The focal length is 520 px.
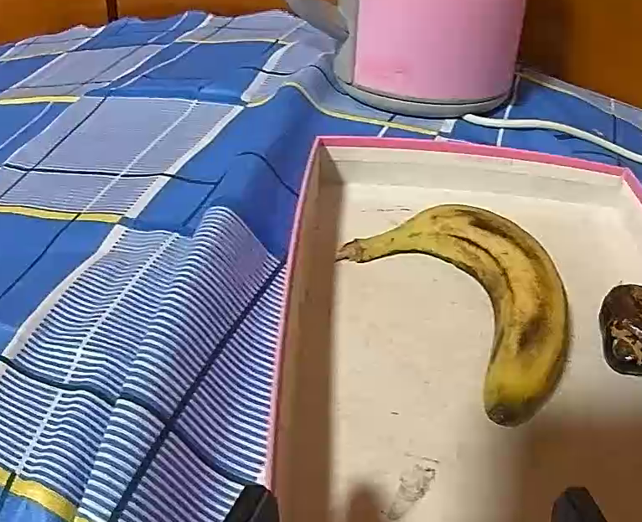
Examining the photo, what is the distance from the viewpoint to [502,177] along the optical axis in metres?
0.281

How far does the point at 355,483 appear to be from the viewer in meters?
0.159

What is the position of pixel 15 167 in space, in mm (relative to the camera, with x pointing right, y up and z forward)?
(-244, 84, 355)

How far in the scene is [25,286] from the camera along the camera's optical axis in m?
0.244

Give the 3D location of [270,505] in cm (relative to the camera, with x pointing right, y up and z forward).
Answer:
(-1.3, -5.2, 10.3)

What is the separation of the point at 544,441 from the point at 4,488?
0.209 m

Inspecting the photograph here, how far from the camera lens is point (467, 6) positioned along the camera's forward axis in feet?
1.032

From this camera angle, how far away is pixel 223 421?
0.575 ft

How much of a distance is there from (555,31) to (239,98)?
1.049ft

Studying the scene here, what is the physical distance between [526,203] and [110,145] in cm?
29.2

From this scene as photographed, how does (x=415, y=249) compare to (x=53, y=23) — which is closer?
(x=415, y=249)

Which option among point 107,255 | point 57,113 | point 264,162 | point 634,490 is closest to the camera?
point 634,490

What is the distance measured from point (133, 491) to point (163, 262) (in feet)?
0.437

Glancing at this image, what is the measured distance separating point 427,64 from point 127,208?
8.63 inches

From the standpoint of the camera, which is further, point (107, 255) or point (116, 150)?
point (116, 150)

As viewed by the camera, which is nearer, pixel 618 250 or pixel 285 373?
pixel 285 373

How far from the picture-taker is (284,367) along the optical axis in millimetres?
169

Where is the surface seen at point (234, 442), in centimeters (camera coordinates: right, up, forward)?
(-3.2, -6.2, 17.1)

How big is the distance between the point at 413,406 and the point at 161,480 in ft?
0.308

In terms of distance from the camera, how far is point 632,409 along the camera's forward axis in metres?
0.175

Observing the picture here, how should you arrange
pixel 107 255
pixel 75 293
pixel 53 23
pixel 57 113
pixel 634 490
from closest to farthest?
pixel 634 490 < pixel 75 293 < pixel 107 255 < pixel 57 113 < pixel 53 23

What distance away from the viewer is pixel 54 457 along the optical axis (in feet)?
0.525

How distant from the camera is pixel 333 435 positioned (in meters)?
0.173
